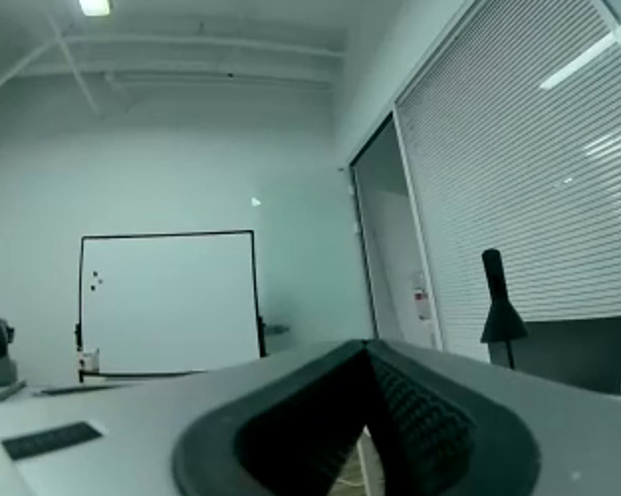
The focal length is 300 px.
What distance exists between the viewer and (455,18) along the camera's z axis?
1.046m

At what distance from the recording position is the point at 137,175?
2431mm

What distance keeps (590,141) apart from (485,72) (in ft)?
1.912

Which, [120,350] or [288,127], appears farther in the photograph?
[288,127]

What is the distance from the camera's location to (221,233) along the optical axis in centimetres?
201.8

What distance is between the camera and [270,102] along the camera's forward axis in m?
2.728

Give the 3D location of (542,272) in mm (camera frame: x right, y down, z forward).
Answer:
(797, 114, 857)

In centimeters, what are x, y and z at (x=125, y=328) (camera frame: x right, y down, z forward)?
(-117.5, 52.5, 184.1)

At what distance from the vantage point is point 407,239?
253.0 cm

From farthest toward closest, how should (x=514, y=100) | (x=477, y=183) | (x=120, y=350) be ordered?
(x=120, y=350), (x=477, y=183), (x=514, y=100)

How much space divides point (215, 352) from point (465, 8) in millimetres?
2338

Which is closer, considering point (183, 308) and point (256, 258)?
point (183, 308)

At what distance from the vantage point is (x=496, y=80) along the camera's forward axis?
3.061ft

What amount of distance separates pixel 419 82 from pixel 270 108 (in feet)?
5.469

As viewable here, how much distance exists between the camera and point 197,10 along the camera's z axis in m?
2.086

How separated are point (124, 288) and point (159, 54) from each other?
6.623 feet

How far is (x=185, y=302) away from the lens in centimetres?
191.8

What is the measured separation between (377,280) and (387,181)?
0.838 meters

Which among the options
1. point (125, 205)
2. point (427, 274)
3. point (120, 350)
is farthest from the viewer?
point (125, 205)

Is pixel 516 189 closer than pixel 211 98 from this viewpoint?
Yes

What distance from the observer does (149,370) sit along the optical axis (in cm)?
181.6

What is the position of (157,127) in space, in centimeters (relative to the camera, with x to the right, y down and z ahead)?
(-142.2, -103.2, 253.1)

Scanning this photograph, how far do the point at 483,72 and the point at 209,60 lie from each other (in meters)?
2.440
